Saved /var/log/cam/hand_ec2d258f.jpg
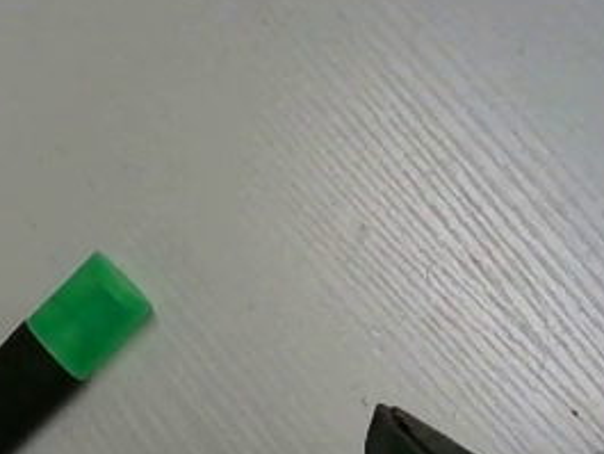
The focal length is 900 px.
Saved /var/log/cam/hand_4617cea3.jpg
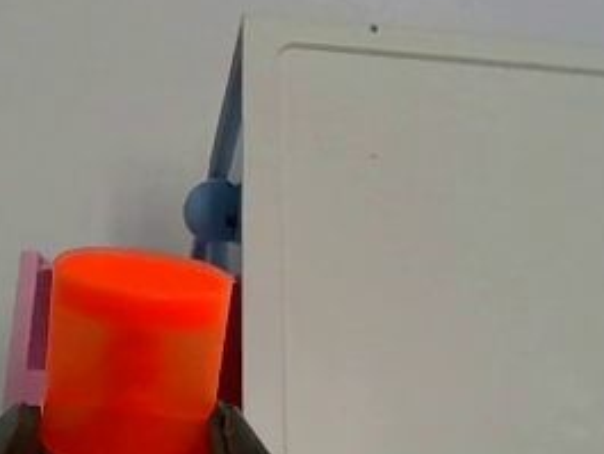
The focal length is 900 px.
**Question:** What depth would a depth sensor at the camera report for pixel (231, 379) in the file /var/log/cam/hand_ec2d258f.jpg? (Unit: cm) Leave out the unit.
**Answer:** 27.1

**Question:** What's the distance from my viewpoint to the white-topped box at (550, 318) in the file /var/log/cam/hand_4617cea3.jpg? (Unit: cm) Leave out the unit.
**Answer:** 22.9

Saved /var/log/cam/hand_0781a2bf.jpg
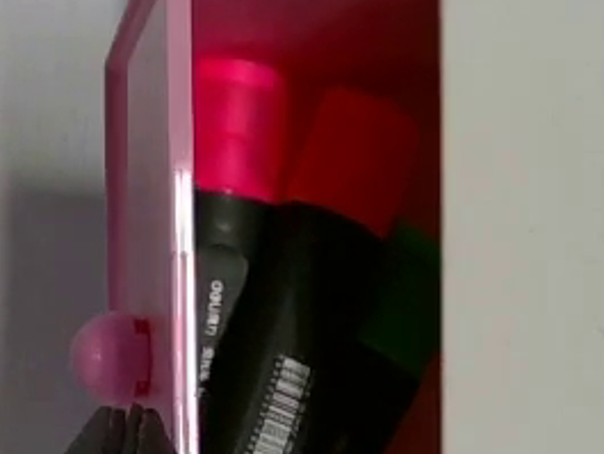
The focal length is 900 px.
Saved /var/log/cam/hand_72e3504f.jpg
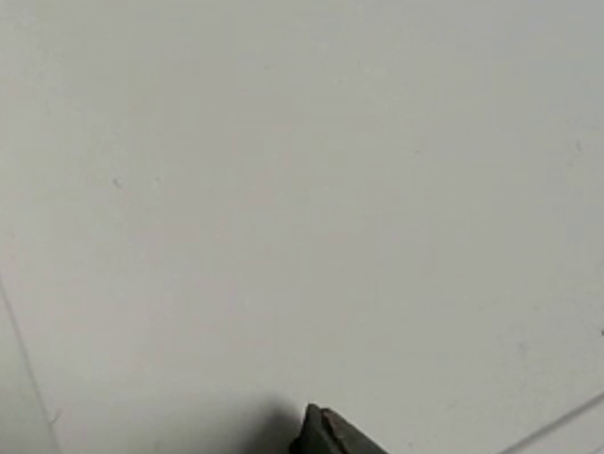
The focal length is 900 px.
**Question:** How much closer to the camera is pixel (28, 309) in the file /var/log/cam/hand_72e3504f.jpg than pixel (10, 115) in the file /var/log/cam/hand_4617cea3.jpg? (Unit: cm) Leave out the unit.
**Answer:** 28.8

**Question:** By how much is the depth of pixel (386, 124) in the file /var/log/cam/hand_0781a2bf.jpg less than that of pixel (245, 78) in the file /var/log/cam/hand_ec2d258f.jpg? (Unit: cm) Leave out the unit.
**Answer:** 9.7

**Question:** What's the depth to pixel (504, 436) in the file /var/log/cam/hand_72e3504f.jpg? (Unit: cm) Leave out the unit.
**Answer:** 17.3

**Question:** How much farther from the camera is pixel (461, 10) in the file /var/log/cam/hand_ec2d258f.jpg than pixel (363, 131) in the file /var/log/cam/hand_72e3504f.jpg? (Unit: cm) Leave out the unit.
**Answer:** 12.8

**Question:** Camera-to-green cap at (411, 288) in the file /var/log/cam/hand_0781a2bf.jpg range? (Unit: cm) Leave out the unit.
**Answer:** 19.2

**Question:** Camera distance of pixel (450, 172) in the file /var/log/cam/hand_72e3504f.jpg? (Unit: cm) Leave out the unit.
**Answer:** 17.5

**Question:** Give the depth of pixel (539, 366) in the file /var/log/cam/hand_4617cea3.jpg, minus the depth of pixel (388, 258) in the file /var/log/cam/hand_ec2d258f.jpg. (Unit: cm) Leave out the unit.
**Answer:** -5.4

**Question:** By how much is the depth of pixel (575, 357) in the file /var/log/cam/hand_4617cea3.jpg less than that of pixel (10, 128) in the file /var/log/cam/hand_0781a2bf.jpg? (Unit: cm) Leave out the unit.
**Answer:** 6.7

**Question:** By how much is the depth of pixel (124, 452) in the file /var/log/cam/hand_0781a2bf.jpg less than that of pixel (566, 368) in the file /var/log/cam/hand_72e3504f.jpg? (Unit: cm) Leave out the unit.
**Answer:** 7.0

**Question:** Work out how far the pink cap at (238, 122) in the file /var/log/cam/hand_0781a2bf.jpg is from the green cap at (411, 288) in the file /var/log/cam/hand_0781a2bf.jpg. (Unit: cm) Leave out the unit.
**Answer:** 5.0

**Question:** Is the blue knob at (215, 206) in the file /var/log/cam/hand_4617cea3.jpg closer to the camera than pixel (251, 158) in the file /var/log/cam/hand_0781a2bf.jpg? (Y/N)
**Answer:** N

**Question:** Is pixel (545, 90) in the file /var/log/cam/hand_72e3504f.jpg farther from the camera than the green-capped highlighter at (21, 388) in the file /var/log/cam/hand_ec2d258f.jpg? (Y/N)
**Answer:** N

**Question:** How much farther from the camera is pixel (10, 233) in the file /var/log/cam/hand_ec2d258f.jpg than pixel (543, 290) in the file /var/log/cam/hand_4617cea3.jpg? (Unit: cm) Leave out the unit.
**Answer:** 5.9

